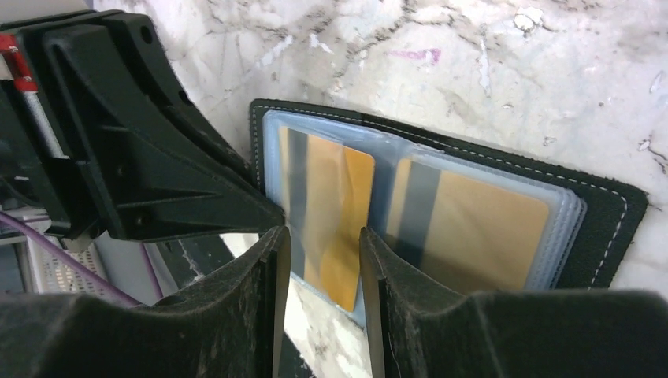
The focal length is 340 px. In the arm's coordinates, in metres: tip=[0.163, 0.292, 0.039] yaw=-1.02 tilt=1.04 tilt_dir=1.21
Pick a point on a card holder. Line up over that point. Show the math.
Card holder: pixel (597, 206)
Where the gripper would land: (346, 229)
Error right in the picture: about 0.092 m
Error up in the picture: about 0.020 m
Picture right, in the arm's axes = (cos(yaw), sin(yaw)) = (cos(-1.02), sin(-1.02)) = (0.523, -0.852)
Picture up, in the arm's axes = (-sin(yaw), cos(yaw)) = (0.852, 0.523)
Move = error right * picture right + error up * picture up = 0.092 * (0.523, -0.852) + 0.020 * (0.852, 0.523) = (0.065, -0.068) m
Target = tip + move = (0.163, 0.292) + (0.065, -0.068) = (0.228, 0.224) m
Distance to move = sqrt(0.065^2 + (-0.068)^2) = 0.094 m
Lined up before moving (within 0.02 m)? 0.094 >= 0.02, so no
